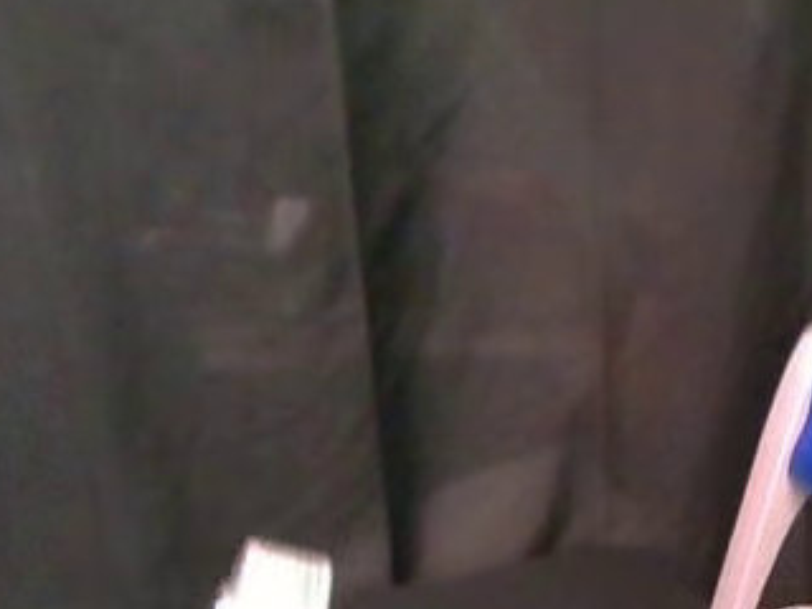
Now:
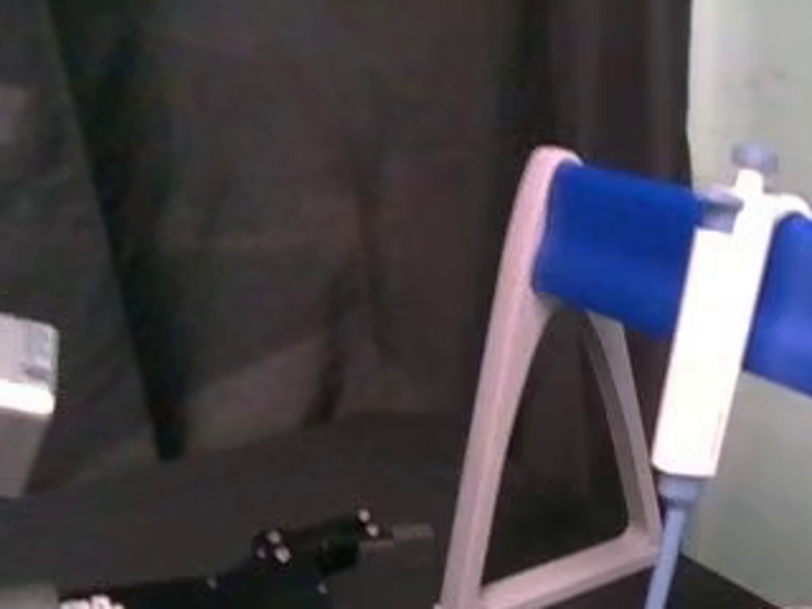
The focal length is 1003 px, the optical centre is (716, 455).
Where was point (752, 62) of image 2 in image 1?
out of view
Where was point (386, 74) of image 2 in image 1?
[644, 219]
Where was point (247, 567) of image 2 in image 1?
out of view
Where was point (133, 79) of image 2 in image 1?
[411, 224]
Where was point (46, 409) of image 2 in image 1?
out of view
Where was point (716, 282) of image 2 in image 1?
out of view
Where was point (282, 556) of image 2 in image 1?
out of view
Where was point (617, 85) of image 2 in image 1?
out of view
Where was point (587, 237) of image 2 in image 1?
out of view
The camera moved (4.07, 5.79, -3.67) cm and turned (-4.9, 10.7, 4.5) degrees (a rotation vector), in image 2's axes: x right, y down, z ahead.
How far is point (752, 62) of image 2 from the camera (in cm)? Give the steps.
Match in image 1: out of view, so can't triangulate
Depth by eye ≈ 89.4 cm
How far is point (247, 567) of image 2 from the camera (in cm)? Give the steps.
Match in image 1: out of view, so can't triangulate
Depth by eye ≈ 42.1 cm
